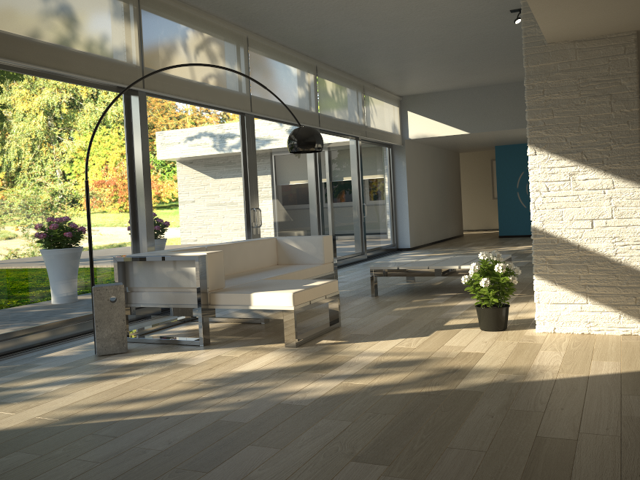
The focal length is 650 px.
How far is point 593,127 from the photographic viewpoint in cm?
420

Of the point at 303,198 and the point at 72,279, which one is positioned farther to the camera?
the point at 303,198

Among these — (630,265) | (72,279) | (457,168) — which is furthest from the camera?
(457,168)

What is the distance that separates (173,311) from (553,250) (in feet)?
8.96

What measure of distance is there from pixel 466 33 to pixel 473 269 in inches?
183

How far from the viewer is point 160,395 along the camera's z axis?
341 cm

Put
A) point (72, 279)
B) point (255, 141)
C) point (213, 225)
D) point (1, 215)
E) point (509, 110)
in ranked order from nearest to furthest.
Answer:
point (1, 215) → point (72, 279) → point (213, 225) → point (255, 141) → point (509, 110)

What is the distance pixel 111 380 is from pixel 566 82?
3427mm

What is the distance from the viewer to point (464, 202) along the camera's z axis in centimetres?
1955

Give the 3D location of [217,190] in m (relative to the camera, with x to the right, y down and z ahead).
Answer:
(-1.11, -0.54, 6.99)

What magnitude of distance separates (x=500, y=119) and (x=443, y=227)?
3.86m

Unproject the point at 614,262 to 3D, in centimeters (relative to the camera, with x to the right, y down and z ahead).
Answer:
(192, 15, 421)

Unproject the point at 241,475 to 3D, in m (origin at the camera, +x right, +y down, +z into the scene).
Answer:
(-0.28, 0.83, 2.32)

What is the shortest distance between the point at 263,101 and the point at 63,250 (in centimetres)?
345

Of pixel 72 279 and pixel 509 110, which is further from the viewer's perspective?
pixel 509 110

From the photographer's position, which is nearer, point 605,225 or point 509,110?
point 605,225

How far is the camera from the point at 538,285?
174 inches

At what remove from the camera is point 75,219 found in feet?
17.4

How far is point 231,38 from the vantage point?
7191 mm

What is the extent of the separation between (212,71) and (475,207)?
1389cm

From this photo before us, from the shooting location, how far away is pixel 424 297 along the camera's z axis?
6.34 metres

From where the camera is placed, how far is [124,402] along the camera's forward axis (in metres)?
3.31

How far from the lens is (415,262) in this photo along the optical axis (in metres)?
6.87
